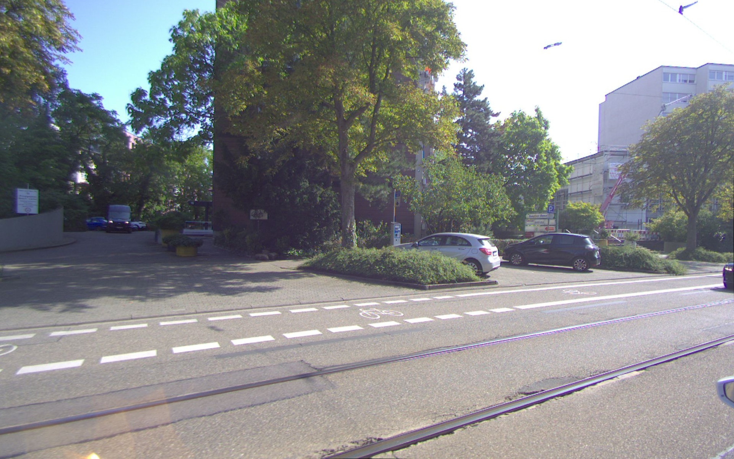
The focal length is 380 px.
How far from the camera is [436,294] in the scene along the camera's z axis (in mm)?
9002

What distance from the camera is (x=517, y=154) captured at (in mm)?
35809

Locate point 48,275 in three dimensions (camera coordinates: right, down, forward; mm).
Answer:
(-8651, 1126, 10138)

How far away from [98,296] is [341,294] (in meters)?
4.96

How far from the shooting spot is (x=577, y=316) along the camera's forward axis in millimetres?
6849

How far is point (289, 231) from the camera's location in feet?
56.5

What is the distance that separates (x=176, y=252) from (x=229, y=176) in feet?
12.9

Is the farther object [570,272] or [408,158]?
[408,158]

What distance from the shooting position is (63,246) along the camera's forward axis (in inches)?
782

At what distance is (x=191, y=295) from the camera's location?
8.11m

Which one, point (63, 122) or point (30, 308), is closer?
point (30, 308)

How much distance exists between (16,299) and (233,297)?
12.9 ft

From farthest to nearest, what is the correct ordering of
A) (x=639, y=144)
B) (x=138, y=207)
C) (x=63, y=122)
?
1. (x=138, y=207)
2. (x=63, y=122)
3. (x=639, y=144)

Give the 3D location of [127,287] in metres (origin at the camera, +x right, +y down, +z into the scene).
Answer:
(-5.60, 1.22, 8.68)

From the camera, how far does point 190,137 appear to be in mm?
15443

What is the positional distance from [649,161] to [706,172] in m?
3.09

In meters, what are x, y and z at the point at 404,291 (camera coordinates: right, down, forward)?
(0.85, 1.41, 9.33)

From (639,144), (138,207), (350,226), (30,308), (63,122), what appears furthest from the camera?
(138,207)

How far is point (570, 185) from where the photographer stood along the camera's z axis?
53740 millimetres

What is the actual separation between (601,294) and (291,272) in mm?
8530

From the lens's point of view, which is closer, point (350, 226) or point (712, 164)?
point (350, 226)

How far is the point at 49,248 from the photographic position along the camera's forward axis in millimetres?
18489

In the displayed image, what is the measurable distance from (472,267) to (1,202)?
23.2 metres
